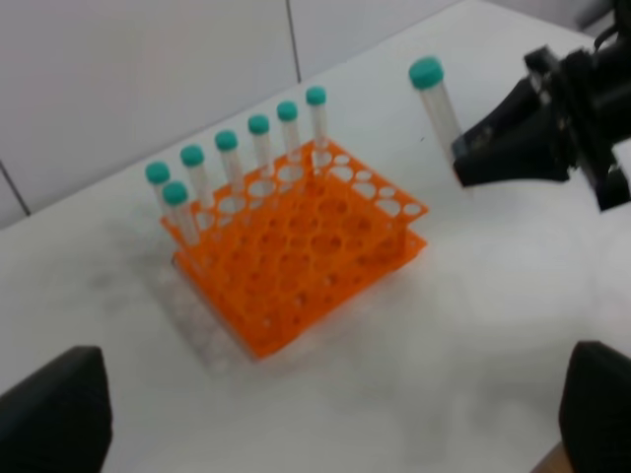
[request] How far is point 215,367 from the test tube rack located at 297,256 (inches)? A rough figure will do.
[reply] Best guess: 5 inches.
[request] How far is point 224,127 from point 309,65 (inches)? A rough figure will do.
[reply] Best guess: 7 inches.
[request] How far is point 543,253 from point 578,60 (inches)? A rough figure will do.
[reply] Best guess: 9 inches.
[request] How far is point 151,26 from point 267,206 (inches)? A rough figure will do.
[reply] Best guess: 11 inches.
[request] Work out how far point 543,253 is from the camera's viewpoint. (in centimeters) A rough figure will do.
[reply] I'd say 56 centimeters.
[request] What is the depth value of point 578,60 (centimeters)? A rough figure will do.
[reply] 37 centimeters.
